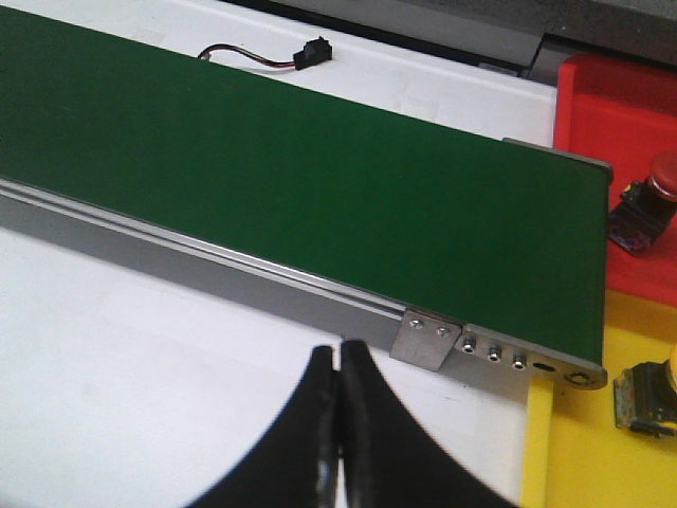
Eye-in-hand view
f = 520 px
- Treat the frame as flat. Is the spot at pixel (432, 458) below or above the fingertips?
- below
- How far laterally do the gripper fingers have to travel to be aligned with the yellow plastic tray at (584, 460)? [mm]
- right by 147 millimetres
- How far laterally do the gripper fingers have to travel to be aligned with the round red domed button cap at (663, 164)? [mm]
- right by 219 millimetres
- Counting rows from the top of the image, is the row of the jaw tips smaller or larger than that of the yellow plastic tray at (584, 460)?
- smaller
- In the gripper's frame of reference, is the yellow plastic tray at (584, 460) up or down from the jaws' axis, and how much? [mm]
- down by 166 millimetres
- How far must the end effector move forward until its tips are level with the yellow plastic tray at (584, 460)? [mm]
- 156 millimetres
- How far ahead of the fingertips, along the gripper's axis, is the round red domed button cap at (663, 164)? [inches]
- 10.1 inches
